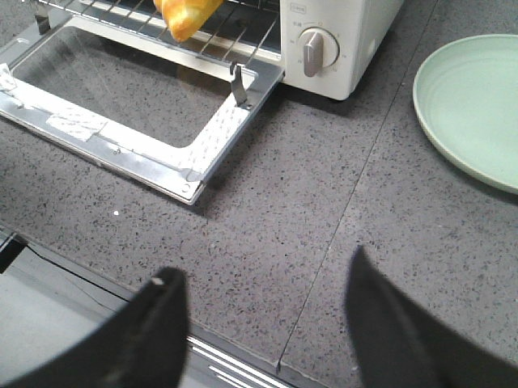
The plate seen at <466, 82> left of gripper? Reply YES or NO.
NO.
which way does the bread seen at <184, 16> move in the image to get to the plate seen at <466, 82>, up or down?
down
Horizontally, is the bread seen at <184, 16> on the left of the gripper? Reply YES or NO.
YES.
